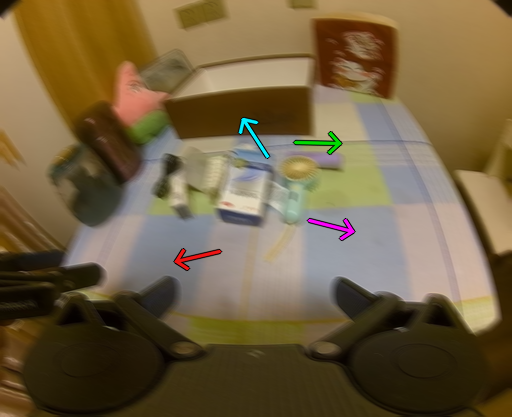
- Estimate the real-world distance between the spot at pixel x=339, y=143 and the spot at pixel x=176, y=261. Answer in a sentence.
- A string stretched from the spot at pixel x=339, y=143 to the spot at pixel x=176, y=261 would measure 38.3 cm.
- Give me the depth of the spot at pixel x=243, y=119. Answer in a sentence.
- From where the picture was taken, the spot at pixel x=243, y=119 is about 48.3 cm away.
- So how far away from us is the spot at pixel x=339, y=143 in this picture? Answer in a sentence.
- From the lens, the spot at pixel x=339, y=143 is about 45.4 cm away.
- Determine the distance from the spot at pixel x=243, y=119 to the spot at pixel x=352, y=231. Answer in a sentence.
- The segment joining the spot at pixel x=243, y=119 and the spot at pixel x=352, y=231 has a length of 32.6 cm.
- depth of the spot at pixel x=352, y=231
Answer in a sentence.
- The distance from the camera to the spot at pixel x=352, y=231 is 33.1 cm.
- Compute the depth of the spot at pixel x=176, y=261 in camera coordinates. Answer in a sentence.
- The spot at pixel x=176, y=261 lies at roughly 35.7 cm from the camera.
